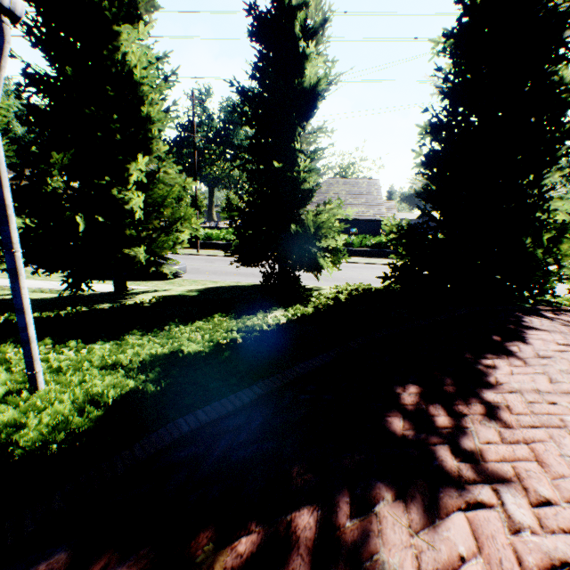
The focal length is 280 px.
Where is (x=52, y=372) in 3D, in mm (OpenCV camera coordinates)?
(-2684, 1015, 3297)

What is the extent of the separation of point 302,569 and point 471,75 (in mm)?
10319

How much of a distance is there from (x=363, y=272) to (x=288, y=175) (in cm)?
1256

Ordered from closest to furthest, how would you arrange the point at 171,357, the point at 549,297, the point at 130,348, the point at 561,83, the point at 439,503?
the point at 439,503
the point at 171,357
the point at 130,348
the point at 561,83
the point at 549,297

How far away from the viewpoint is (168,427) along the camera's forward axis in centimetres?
228

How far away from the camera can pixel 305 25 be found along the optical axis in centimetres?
694

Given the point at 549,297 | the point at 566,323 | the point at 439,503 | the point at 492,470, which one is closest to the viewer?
the point at 439,503

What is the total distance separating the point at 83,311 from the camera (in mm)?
6527

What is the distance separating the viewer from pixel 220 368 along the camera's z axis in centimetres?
342

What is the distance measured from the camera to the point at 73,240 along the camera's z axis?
7938 mm

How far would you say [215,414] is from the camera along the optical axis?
7.98 feet

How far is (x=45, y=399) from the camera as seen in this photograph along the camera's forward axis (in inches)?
107

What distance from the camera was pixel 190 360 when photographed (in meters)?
3.45

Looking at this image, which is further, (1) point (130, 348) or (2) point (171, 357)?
(1) point (130, 348)

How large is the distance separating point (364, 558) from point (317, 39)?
9728 millimetres

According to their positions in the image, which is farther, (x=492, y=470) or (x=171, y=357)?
(x=171, y=357)

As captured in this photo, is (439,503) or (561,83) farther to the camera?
(561,83)

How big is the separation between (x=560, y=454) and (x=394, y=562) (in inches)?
67.0

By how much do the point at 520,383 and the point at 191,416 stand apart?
3476mm

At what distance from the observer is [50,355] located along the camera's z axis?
3641 mm

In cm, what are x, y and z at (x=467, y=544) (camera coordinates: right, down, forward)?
(98, 140, 154)

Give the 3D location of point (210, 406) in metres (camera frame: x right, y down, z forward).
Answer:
(-0.66, 1.08, 2.53)

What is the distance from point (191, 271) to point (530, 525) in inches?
669
